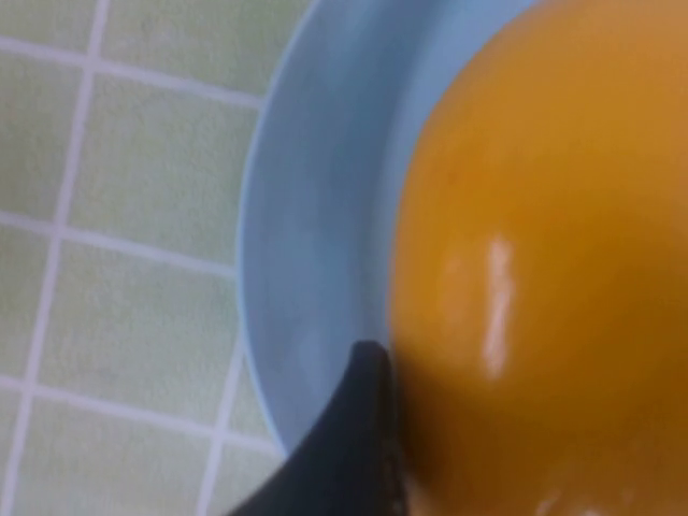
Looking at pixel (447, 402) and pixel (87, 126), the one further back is pixel (87, 126).
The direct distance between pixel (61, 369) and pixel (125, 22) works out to 9.0 cm.
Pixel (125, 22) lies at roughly 16.1 cm from the camera.
